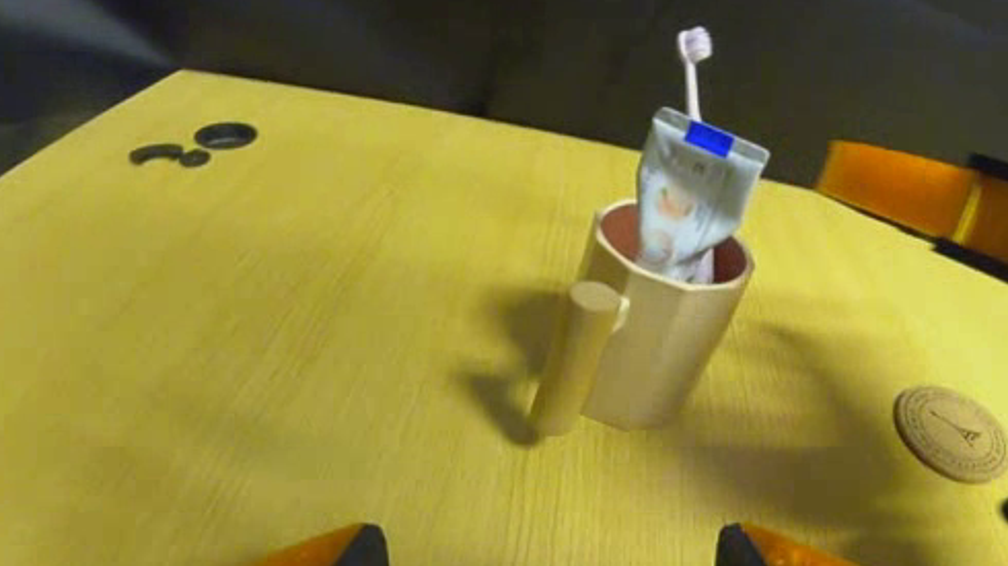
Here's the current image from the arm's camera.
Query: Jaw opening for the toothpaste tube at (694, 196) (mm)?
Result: 46mm
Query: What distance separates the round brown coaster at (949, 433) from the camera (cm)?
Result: 35.1cm
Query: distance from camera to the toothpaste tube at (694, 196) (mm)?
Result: 266mm
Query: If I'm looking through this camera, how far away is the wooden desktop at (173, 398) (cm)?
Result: 26.9cm
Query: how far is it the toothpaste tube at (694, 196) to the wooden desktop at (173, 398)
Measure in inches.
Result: 10.3in
